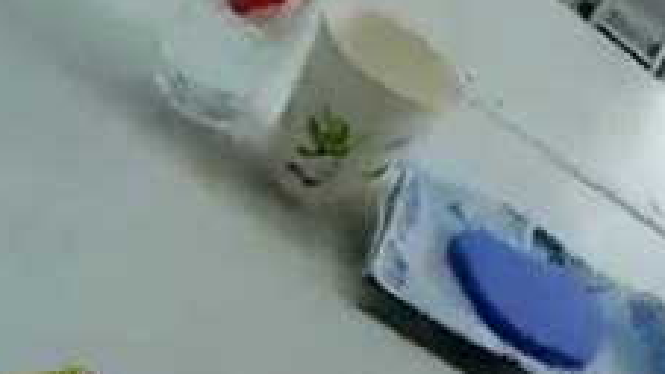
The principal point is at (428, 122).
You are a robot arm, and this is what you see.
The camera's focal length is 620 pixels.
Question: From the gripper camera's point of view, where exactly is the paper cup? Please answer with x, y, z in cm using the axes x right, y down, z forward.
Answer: (-2.2, -0.6, 25.1)

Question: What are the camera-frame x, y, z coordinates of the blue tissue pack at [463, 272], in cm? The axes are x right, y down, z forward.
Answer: (1.8, 8.5, 30.8)

